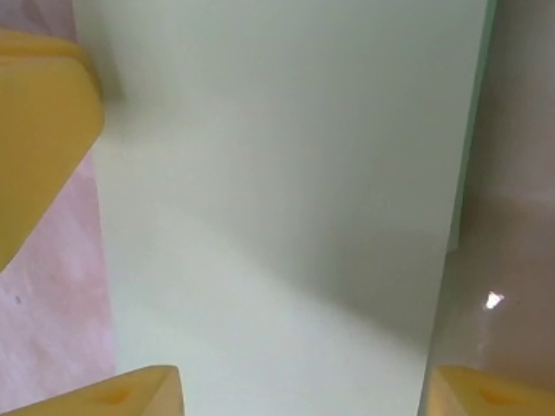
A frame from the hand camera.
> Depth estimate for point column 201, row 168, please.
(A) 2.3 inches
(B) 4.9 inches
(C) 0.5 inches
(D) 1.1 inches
(B) 4.9 inches
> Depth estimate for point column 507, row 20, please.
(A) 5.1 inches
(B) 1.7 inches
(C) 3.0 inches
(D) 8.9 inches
(C) 3.0 inches
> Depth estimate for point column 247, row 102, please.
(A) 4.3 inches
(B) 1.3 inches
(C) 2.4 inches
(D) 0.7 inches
(A) 4.3 inches
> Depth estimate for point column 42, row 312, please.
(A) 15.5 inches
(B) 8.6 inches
(B) 8.6 inches
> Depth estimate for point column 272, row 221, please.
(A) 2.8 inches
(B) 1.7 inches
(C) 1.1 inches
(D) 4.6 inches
(D) 4.6 inches
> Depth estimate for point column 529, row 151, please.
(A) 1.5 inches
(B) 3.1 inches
(B) 3.1 inches
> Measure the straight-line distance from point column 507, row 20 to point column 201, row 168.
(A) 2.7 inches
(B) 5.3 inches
(A) 2.7 inches
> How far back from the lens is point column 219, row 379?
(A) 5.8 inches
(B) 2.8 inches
(A) 5.8 inches
